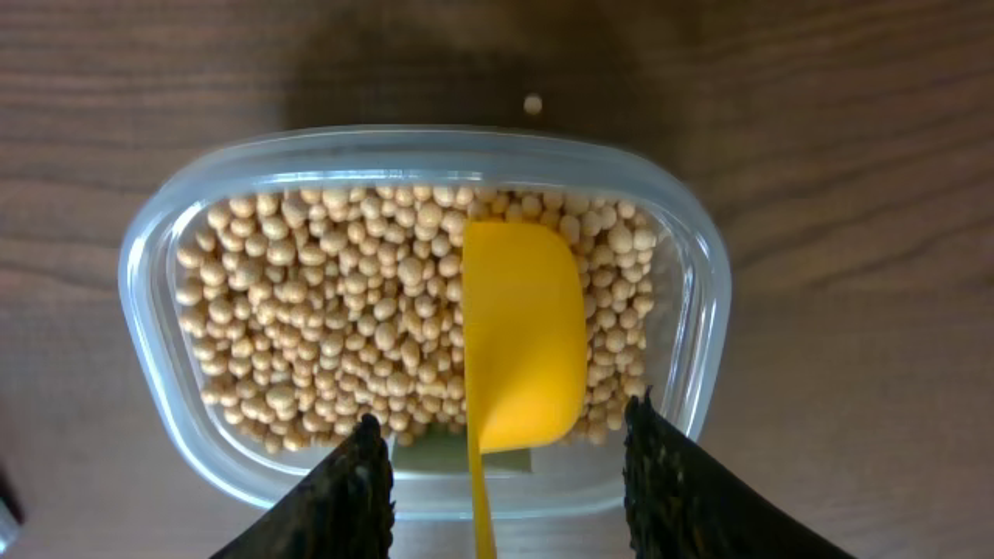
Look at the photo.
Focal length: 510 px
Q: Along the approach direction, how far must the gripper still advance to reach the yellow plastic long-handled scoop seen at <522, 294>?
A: Roughly 47 mm.
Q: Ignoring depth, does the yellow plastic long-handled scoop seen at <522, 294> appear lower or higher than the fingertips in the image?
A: Higher.
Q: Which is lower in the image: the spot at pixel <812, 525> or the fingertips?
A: The spot at pixel <812, 525>.
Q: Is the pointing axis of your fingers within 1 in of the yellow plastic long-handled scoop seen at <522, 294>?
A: Yes.
